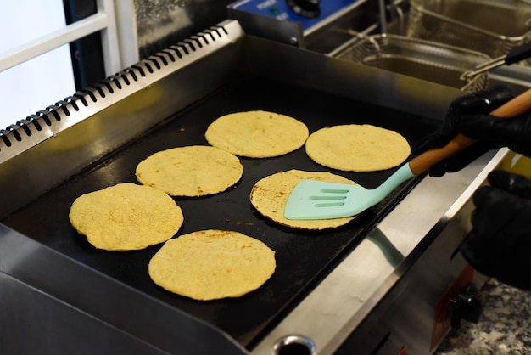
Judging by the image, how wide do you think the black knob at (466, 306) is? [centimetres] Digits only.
3.8

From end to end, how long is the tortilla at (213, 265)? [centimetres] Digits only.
12.9

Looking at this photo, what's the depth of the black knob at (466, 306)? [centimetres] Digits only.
120.1

